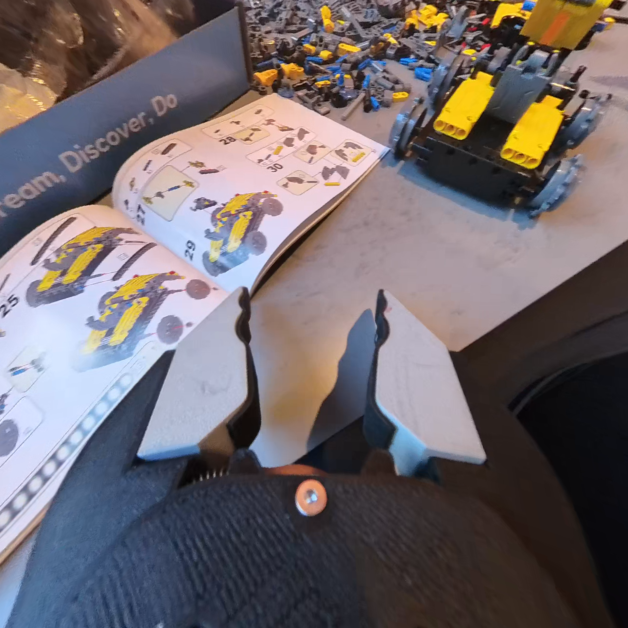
[INFO] the spot at <150, 451> distance from lens: 6.1 cm.
[INFO] the spot at <460, 419> observed depth: 6.8 cm.
[INFO] the spot at <582, 444> depth from viewpoint: 17.8 cm.
[INFO] more distant: the grey table at <424, 237> or the spot at <362, 351>: The grey table at <424, 237>.
